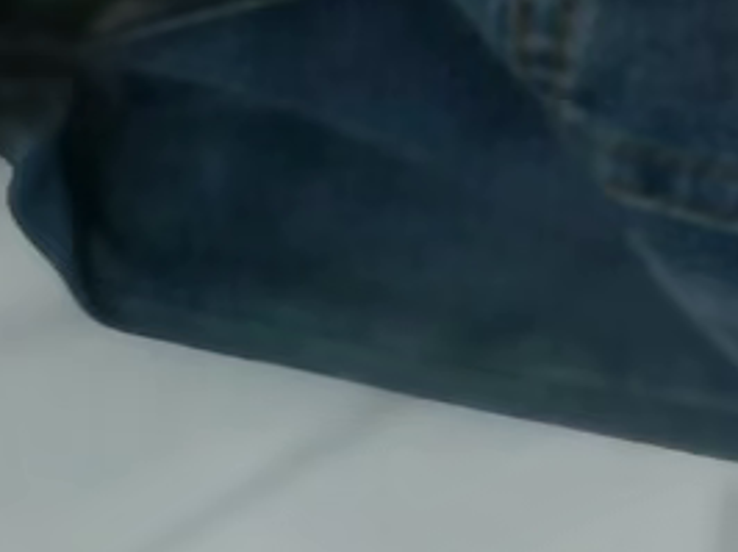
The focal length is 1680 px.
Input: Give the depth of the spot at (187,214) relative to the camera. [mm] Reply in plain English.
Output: Along the camera's viewing axis, the spot at (187,214) is 338 mm out.
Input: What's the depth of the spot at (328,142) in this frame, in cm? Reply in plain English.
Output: From where the picture was taken, the spot at (328,142) is about 33.2 cm away.
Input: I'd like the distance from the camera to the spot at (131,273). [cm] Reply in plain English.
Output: The spot at (131,273) sits 33.9 cm from the camera.
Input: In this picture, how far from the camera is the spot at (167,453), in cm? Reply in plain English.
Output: The camera is separated from the spot at (167,453) by 33.6 cm.
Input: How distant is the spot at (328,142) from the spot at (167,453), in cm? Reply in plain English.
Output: The 3D distance between the spot at (167,453) and the spot at (328,142) comes to 7.0 cm.
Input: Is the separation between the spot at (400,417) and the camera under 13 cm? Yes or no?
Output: no
